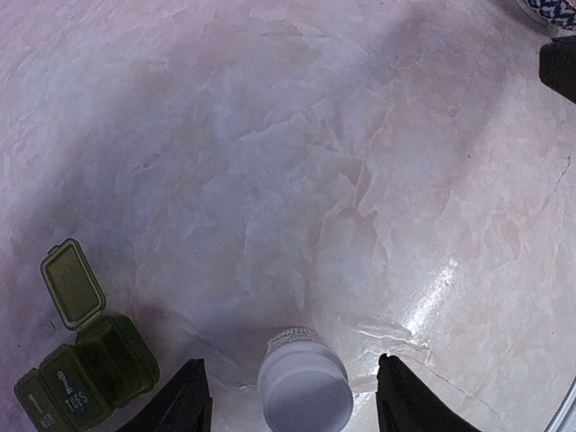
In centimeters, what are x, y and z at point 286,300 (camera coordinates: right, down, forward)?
(-0.1, 4.0, 14.9)

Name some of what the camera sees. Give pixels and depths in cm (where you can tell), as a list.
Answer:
- dark-green square plastic containers (90, 373): 11.7 cm
- tiny clear white-capped bottle (304, 391)

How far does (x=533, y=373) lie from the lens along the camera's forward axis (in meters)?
0.143

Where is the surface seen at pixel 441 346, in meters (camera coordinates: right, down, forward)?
(0.081, 0.069, 0.146)

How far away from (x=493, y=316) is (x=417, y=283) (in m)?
0.056

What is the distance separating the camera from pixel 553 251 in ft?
0.520

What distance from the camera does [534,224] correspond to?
16.1cm

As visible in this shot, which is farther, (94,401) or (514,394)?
(514,394)

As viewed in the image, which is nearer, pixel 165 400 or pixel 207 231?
pixel 165 400

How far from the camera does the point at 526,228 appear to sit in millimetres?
161

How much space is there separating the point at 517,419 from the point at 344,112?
223 mm

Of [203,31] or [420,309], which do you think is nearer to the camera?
[420,309]

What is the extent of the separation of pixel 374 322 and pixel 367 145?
9.3 cm

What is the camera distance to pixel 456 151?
0.168m

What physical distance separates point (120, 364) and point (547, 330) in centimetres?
24.6

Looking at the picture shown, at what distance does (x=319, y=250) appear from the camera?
0.154m

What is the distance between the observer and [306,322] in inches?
5.78

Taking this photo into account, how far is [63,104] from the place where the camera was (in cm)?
16.6
